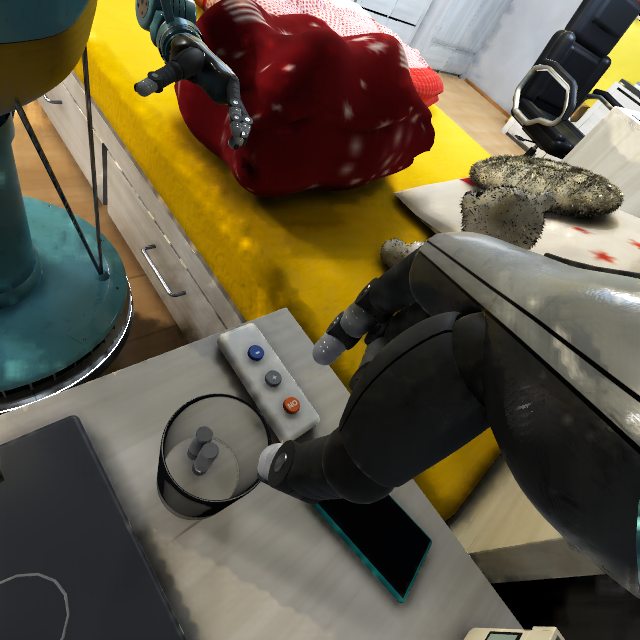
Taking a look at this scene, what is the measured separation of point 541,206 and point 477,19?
4282 mm

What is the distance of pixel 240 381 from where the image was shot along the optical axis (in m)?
0.41

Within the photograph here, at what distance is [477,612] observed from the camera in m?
0.37

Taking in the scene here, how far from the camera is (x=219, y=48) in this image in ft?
2.16

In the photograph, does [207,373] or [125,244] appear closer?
[207,373]

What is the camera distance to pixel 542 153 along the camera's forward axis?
3528mm

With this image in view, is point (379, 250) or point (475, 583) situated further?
point (379, 250)

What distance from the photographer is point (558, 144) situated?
7.107 ft

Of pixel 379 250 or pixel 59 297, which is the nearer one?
pixel 59 297

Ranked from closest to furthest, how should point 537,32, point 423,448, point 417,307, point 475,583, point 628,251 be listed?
point 423,448
point 417,307
point 475,583
point 628,251
point 537,32

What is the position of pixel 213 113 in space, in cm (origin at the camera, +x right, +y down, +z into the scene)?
(-20.1, -39.0, 71.1)

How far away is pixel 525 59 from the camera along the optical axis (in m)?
3.93

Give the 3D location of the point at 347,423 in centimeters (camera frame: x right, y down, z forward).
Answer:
(0.7, 2.7, 9.9)

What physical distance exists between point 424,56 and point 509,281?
4529 millimetres

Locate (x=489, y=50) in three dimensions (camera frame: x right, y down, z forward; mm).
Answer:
(1859, -2956, 4128)

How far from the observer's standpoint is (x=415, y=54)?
61.67 inches

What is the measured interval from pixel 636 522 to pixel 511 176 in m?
1.21

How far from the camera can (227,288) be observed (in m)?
0.79

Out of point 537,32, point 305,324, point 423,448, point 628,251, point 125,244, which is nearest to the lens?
point 423,448

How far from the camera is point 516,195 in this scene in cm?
60.7

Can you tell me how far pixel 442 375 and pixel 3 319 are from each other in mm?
761

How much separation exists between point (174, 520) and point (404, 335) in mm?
310

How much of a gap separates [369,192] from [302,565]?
2.900 ft
